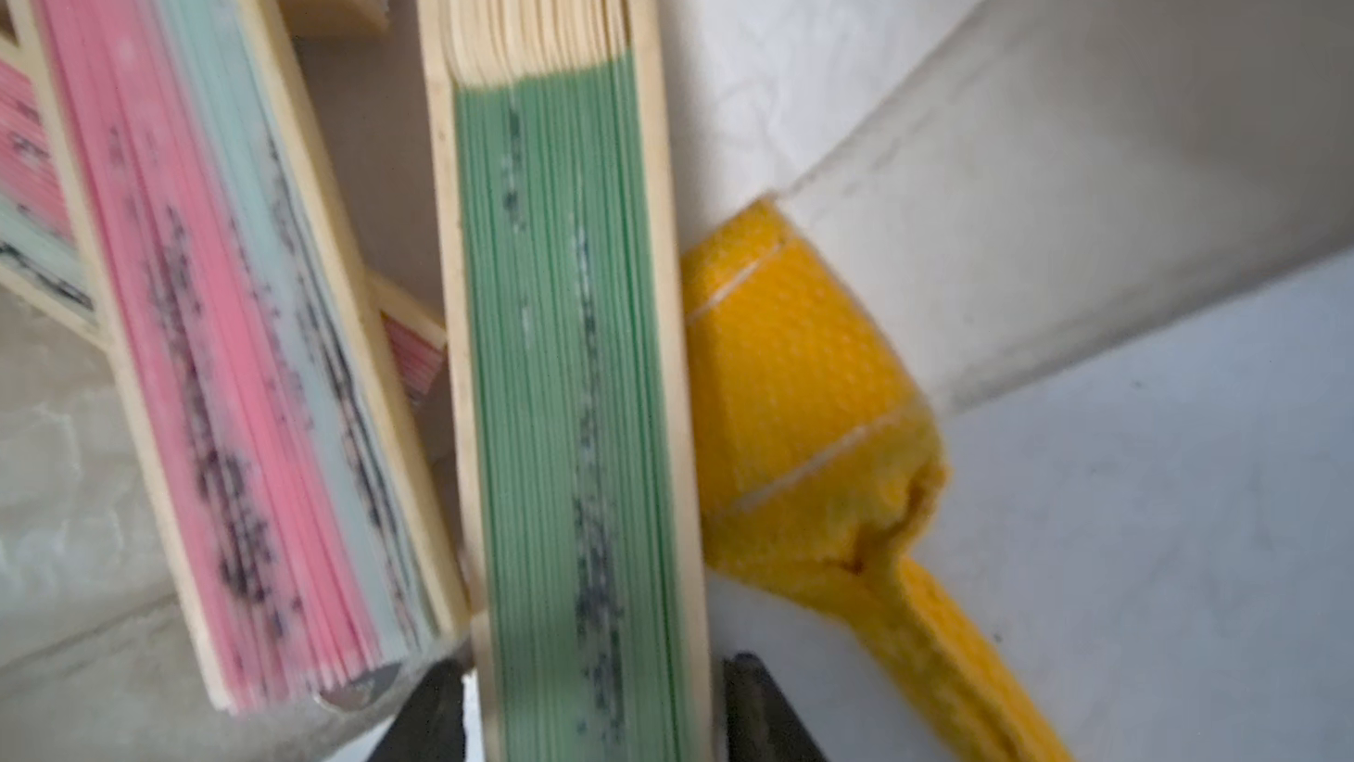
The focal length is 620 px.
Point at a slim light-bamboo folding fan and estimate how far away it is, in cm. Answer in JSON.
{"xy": [540, 51], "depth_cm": 7.9}
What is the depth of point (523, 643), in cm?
8.0
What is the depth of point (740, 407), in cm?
8.8
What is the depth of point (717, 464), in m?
0.088
